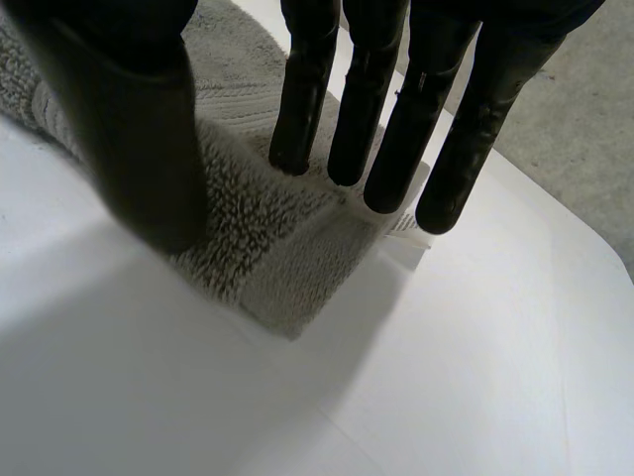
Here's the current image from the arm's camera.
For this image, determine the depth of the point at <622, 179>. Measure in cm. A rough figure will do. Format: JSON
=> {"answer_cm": 51}
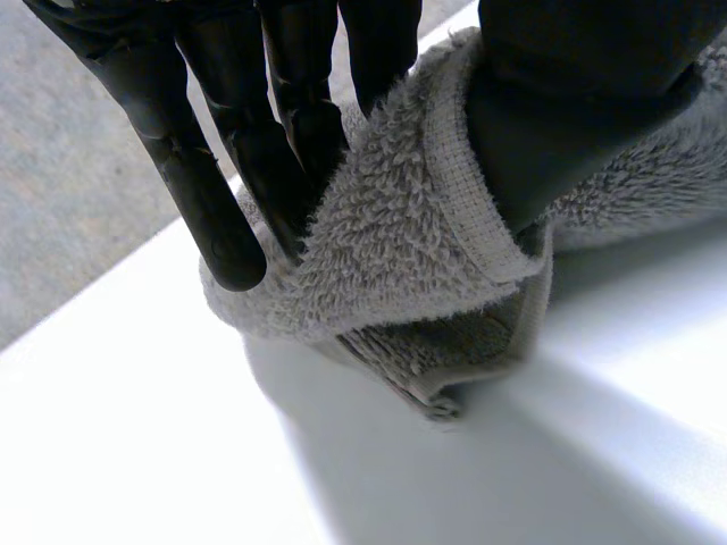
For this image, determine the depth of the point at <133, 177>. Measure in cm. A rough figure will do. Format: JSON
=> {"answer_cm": 63}
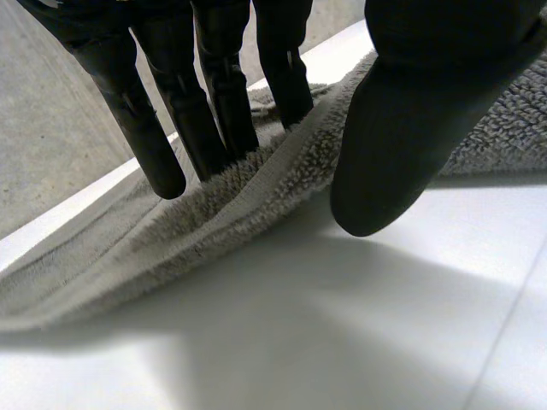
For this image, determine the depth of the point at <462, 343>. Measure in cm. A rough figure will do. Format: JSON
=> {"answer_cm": 9}
